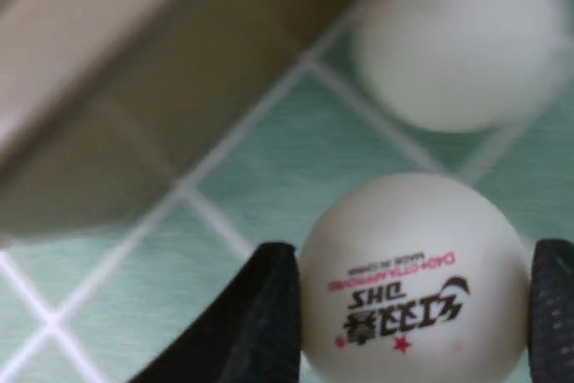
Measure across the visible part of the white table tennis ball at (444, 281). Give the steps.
Physical size ~ 3.3 cm
Endpoints: (301, 281), (529, 281)
Size in pixels = 529 - 301 = 228 px
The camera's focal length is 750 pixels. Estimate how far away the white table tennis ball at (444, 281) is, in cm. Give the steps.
Distance = focal length * physical size / size in pixels = 750 * 3.3 / 228 = 10.9 cm
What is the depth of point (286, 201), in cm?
17.6
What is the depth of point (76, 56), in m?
0.091
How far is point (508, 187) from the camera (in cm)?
16.8
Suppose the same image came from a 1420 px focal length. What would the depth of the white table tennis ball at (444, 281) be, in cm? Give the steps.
Distance = focal length * physical size / size in pixels = 1420 * 3.3 / 228 = 20.6 cm
